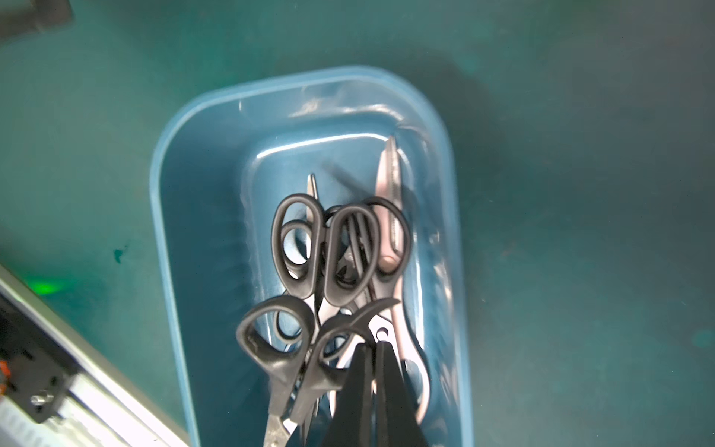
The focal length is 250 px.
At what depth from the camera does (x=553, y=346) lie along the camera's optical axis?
0.604ft

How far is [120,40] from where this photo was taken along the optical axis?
208 mm

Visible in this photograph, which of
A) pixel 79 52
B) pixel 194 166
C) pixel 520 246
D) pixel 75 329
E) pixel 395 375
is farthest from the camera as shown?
pixel 75 329

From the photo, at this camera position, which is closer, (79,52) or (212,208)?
(212,208)

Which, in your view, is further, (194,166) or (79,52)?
(79,52)

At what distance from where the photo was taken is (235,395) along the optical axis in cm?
18.0

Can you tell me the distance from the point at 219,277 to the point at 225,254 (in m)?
0.02

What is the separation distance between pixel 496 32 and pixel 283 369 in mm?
233

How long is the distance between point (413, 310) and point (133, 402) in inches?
10.78

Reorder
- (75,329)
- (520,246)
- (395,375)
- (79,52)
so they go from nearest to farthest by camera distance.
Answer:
(395,375)
(520,246)
(79,52)
(75,329)

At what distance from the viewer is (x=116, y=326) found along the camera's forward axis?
0.23 meters

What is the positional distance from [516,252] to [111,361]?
36.5 cm

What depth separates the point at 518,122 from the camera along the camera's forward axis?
0.582ft

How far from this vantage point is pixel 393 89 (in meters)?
0.12

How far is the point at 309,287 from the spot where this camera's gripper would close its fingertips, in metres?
0.08

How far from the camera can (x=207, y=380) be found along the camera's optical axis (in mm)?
159

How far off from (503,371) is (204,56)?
32.8 cm

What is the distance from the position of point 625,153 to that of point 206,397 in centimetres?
31.5

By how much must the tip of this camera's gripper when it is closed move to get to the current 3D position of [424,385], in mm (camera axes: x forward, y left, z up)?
(91, -45, -62)

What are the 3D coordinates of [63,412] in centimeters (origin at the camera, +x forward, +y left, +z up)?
(24.0, 28.3, -17.1)

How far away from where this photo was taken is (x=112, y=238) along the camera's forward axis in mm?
223

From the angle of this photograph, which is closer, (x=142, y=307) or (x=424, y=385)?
(x=424, y=385)

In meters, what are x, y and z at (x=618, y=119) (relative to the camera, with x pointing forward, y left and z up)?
(0.170, -0.178, 0.065)

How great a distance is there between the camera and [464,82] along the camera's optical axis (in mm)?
180

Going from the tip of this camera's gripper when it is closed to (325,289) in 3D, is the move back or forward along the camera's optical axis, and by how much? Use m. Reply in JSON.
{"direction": "forward", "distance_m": 0.072}

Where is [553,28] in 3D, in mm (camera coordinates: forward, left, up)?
(171, -134, 124)

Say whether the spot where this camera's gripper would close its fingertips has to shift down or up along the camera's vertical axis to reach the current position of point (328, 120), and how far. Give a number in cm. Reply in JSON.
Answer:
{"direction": "up", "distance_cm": 11.6}
